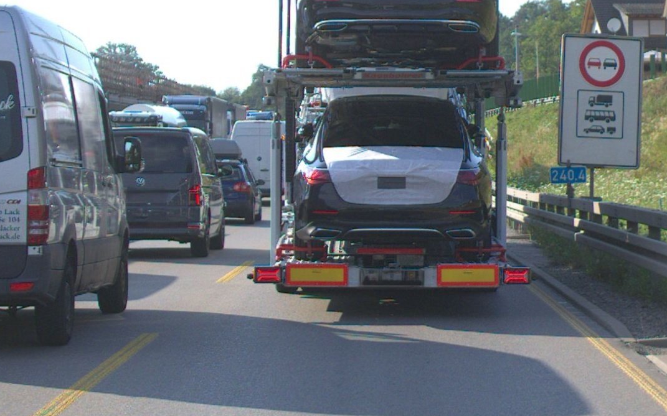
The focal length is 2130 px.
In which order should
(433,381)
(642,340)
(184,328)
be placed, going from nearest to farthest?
(433,381) → (642,340) → (184,328)

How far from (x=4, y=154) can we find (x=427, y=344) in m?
3.92

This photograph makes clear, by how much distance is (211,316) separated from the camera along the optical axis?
2010cm

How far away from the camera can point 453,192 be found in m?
18.9

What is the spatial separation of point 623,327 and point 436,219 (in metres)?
1.93

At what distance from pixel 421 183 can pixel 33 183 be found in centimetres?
465

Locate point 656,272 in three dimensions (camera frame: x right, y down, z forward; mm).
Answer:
(3590, 718, 23657)

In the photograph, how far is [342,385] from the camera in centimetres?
1399

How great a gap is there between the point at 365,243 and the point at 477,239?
8.69ft

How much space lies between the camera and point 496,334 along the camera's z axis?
60.1 ft

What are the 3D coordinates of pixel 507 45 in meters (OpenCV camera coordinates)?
(1.60, -1.49, 19.66)

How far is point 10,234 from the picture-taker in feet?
50.0

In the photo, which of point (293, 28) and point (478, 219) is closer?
point (478, 219)

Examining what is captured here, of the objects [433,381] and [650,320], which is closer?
[433,381]

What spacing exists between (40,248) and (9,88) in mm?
1158

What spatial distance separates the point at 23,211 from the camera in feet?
50.3

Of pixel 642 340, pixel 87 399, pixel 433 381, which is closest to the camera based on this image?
pixel 87 399

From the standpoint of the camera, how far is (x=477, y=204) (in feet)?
62.0

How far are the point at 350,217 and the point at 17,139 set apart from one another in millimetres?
4387

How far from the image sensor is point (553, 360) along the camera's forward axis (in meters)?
15.6

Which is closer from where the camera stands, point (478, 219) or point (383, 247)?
point (478, 219)

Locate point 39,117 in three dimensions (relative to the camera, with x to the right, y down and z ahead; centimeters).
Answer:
(-209, -64, 1524)

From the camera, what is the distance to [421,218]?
62.3 feet
